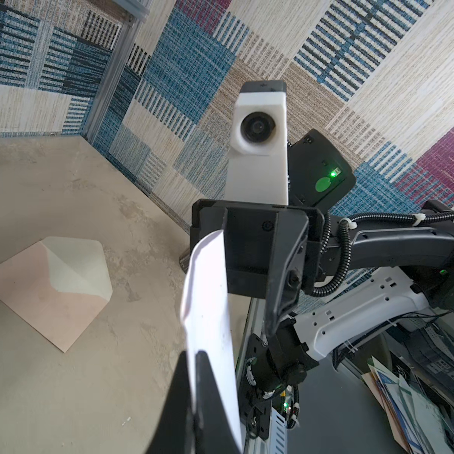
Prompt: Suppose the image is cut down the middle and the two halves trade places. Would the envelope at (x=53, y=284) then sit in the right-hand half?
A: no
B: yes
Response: B

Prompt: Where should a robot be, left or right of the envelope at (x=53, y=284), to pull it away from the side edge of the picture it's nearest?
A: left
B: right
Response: B

